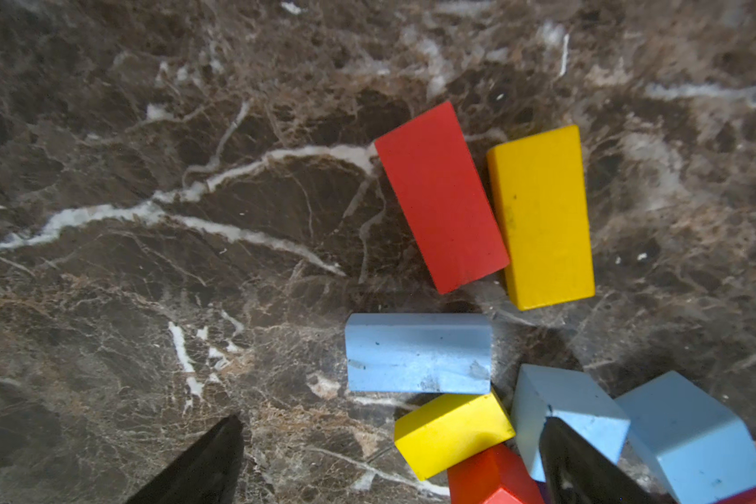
In a horizontally flipped copy of this photo, is the yellow bar located at (534, 165) to the right or left of the light blue bar located at (407, 352)?
left
Would someone who claims the yellow bar located at (534, 165) lies left of the image centre be mistaken?
yes
